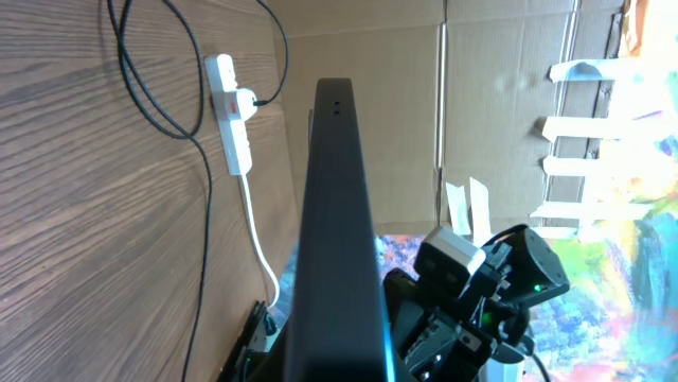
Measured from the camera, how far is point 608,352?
1.18 metres

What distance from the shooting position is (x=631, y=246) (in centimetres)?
105.0

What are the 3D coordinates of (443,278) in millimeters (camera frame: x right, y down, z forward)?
(79, 66, 263)

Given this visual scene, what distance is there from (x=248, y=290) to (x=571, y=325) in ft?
3.62

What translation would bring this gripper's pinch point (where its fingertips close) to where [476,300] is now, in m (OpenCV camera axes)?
(0.106, 0.051, 0.170)

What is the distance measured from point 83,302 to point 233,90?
37.8 centimetres

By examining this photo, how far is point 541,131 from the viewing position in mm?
948

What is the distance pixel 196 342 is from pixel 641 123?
119.0cm

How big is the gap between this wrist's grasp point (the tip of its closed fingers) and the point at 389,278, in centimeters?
21.4

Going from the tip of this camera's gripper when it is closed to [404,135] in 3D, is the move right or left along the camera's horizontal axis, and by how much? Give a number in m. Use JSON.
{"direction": "right", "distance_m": 0.182}

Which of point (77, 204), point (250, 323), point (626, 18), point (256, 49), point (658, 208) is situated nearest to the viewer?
point (77, 204)

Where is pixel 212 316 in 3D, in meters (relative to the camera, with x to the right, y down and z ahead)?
(-0.204, 0.199, 0.548)

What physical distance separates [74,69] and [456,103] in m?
0.85

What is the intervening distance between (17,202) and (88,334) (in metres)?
0.14

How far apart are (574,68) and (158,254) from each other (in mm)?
1038

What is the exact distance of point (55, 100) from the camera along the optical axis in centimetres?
29.7

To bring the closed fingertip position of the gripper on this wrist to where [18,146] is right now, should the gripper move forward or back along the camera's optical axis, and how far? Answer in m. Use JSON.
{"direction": "forward", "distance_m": 0.171}

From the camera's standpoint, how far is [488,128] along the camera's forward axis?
95.6cm

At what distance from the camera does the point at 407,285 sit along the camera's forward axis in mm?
296

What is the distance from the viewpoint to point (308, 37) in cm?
92.1

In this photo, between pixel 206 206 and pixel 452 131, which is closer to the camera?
pixel 206 206

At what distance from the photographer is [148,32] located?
42.0cm

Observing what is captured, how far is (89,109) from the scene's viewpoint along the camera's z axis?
33.1cm

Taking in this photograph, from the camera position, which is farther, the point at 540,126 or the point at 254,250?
the point at 540,126

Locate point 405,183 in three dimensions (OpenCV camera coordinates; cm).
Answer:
(19.3, -2.6, 102.2)

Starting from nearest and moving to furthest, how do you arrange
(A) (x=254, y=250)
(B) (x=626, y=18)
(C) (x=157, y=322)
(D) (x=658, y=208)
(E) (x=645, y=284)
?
1. (C) (x=157, y=322)
2. (A) (x=254, y=250)
3. (B) (x=626, y=18)
4. (D) (x=658, y=208)
5. (E) (x=645, y=284)

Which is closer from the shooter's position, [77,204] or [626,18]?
[77,204]
